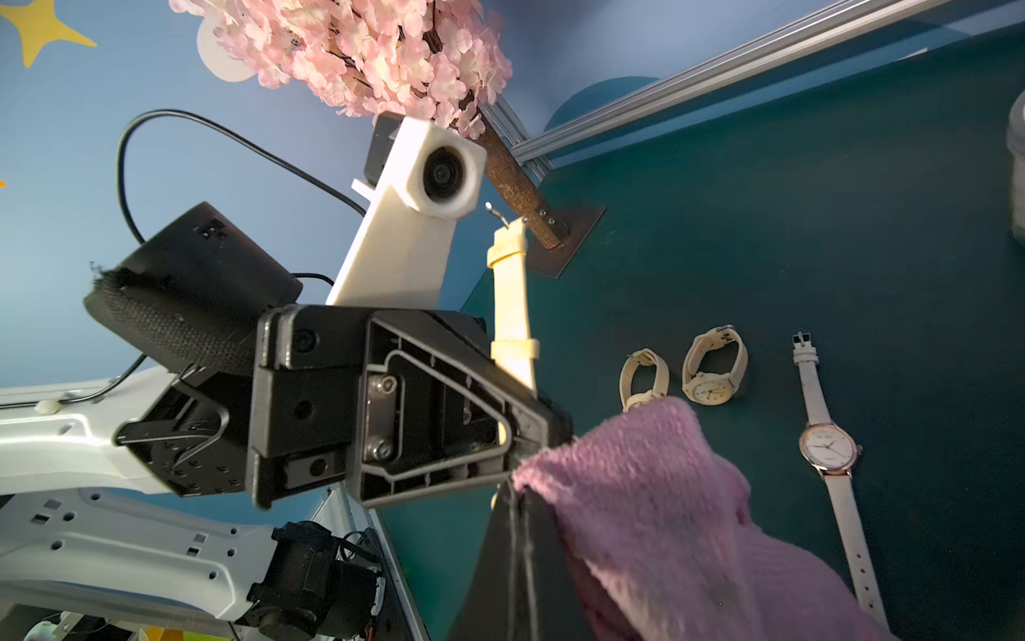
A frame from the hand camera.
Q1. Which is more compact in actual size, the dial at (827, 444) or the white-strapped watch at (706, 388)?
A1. The dial.

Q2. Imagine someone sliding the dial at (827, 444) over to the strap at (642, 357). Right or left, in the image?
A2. Left.

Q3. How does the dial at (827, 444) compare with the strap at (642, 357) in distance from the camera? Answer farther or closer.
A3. Closer.

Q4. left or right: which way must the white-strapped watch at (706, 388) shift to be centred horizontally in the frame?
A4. Left.

